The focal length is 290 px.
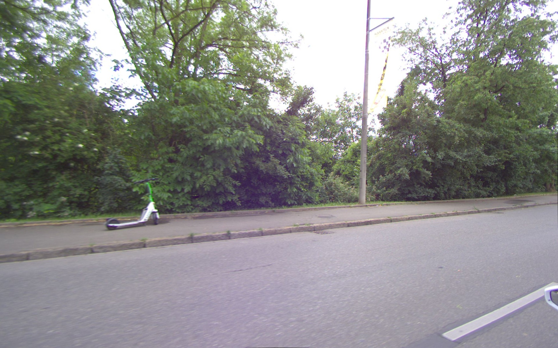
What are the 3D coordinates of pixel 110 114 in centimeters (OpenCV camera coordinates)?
(-536, -188, 900)

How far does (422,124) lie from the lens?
50.0ft

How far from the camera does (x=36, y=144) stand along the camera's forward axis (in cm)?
795

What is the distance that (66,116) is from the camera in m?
8.14

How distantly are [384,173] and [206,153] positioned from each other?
10.3 m

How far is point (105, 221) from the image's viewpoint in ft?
21.4

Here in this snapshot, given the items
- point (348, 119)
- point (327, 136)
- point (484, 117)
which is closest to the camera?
point (484, 117)

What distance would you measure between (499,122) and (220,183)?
18.9 m

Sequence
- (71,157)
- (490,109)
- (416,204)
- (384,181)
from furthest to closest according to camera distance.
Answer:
(490,109)
(384,181)
(416,204)
(71,157)

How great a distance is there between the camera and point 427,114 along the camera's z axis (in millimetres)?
16402

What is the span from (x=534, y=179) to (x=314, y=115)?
28218mm

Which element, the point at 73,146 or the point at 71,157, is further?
the point at 71,157

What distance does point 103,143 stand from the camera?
9.18m

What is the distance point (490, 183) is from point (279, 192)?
17.7 meters

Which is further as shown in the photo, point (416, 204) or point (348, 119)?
point (348, 119)

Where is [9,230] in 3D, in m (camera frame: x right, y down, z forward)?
(-5.86, 1.13, 6.18)

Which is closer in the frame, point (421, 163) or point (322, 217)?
point (322, 217)

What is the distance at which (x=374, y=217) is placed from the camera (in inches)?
378

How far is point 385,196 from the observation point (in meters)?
15.8

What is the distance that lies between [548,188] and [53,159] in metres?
37.5

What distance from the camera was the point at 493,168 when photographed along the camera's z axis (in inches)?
807

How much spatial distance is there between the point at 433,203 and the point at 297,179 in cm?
682

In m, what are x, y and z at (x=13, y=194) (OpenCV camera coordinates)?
(-7.29, 0.47, 7.79)
